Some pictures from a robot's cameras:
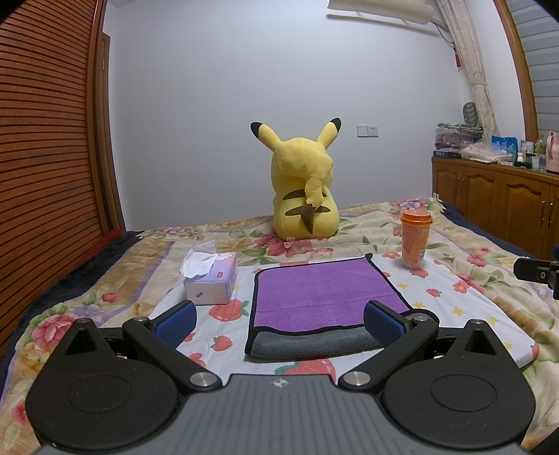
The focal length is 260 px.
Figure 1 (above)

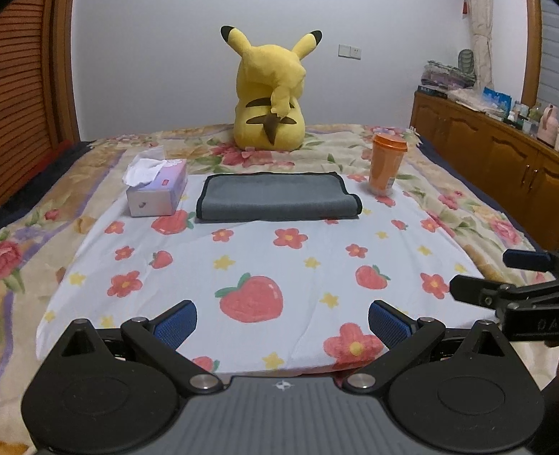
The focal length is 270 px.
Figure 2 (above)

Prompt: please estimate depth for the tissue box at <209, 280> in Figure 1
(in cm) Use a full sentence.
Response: The tissue box at <209, 280> in Figure 1 lies at roughly 49.0 cm from the camera.

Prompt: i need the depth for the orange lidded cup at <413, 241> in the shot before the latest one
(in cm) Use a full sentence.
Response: The camera is separated from the orange lidded cup at <413, 241> in the shot before the latest one by 55.8 cm.

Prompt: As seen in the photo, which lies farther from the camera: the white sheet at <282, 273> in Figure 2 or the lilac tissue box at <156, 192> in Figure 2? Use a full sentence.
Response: When the white sheet at <282, 273> in Figure 2 and the lilac tissue box at <156, 192> in Figure 2 are compared by camera distance, the farther is the lilac tissue box.

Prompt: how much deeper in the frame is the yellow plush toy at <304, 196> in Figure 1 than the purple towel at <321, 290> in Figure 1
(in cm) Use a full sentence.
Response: The depth gap between the purple towel at <321, 290> in Figure 1 and the farther yellow plush toy at <304, 196> in Figure 1 is 33.0 cm.

